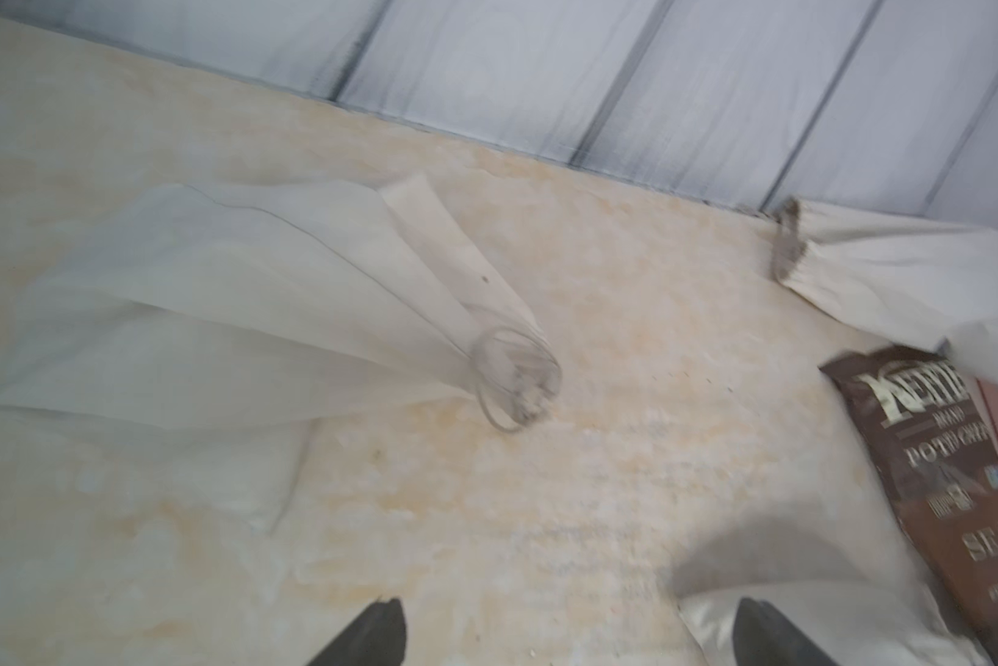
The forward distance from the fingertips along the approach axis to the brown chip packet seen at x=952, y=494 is 22 cm.
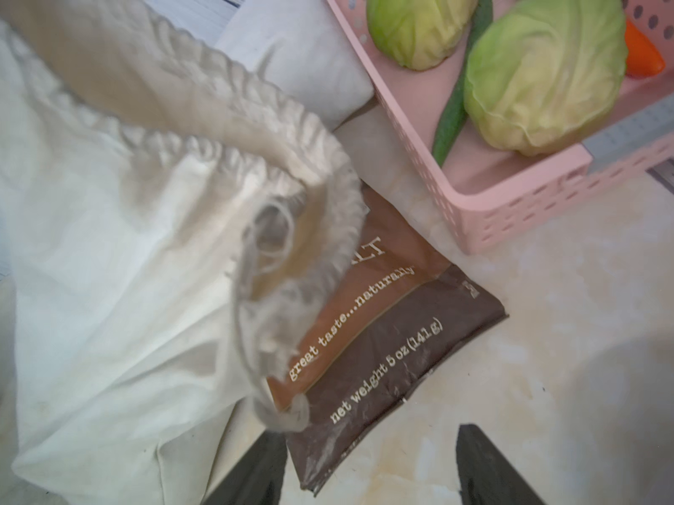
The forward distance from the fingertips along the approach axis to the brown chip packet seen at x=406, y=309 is 9 cm.
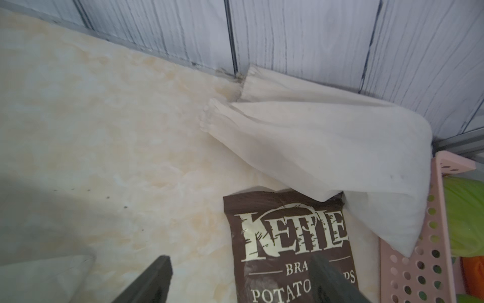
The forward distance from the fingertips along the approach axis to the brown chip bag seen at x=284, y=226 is 9 cm.
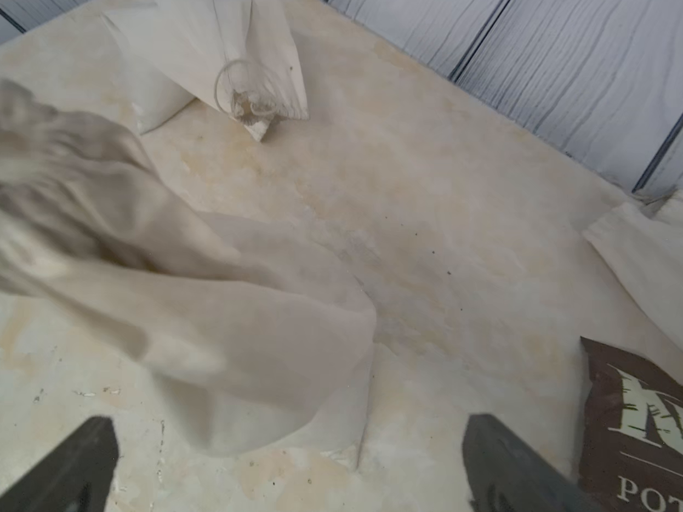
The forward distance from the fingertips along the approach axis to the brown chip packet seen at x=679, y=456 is 9 cm.
